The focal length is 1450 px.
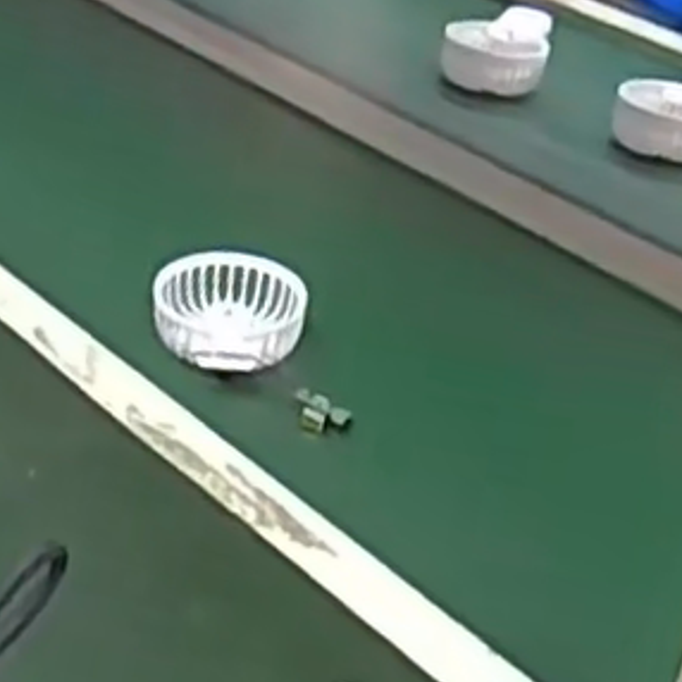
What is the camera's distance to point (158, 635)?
62.2 cm

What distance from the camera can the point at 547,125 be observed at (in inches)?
48.02

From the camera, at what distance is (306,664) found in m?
0.616

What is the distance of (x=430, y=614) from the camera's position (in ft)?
2.164

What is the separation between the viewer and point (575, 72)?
4.068 ft

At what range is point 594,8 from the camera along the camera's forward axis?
55.30 inches

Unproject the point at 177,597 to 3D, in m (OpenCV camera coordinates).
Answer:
(-0.073, 0.113, 0.643)

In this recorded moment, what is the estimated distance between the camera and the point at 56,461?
70.2 cm

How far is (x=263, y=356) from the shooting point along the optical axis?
817mm

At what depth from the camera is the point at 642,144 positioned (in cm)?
115.6
